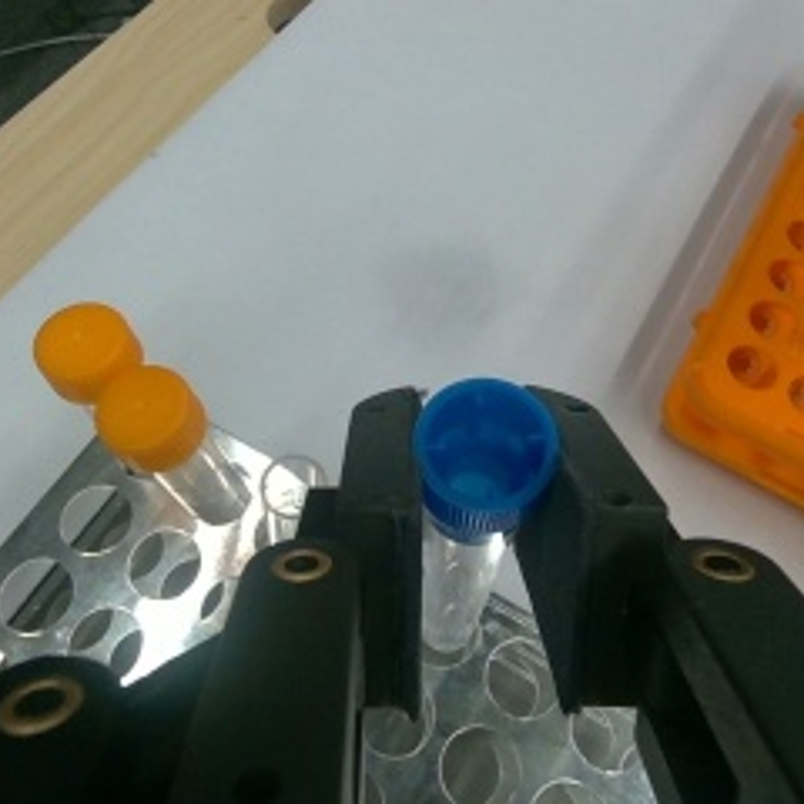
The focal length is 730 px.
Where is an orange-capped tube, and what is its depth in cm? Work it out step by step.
Position in the image: (152, 423)
Endpoints: (150, 474), (207, 417)
Size in pixels = √((207 − 150)² + (474 − 417)²) = 81 px
Real size ≈ 1.7 cm
Depth = focal length × real size ÷ size in pixels = 730 × 1.7 ÷ 81 = 15.3 cm
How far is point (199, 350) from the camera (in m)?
0.301
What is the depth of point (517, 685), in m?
0.180
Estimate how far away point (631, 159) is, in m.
0.355
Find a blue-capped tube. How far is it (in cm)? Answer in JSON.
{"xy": [484, 437], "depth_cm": 9.5}
